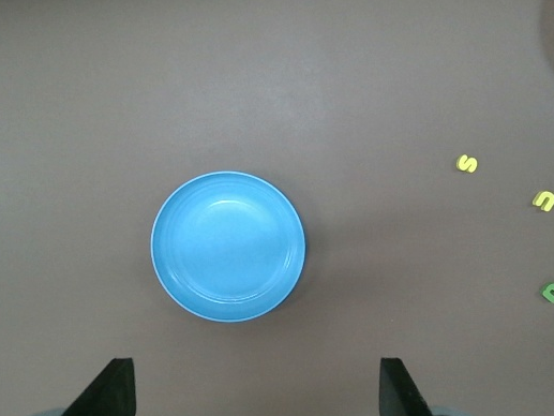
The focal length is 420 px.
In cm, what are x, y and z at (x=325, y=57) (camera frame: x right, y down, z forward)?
(6.2, -19.3, 53.1)

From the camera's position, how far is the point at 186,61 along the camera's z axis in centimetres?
53.2

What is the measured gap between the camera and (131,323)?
571mm

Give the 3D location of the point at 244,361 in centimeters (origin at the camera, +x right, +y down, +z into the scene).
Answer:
(-4.5, 21.4, 57.7)

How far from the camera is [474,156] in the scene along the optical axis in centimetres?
54.4

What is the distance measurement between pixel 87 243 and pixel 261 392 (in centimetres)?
31.6

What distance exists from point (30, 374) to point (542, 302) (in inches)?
28.40

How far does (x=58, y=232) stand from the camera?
0.56 m

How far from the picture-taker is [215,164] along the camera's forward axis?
1.795ft

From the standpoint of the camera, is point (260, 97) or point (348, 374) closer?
point (260, 97)

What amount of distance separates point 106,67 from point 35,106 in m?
0.11

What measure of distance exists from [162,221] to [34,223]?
0.18 metres

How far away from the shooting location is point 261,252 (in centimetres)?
55.1

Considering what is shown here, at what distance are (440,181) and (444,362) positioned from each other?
0.838ft

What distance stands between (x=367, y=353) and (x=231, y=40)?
45.7 cm

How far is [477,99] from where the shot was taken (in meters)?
0.54

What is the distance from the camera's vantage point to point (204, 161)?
1.794ft

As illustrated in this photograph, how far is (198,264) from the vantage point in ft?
1.81

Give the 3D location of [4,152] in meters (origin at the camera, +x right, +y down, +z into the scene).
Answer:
(-0.356, -0.072, 0.546)
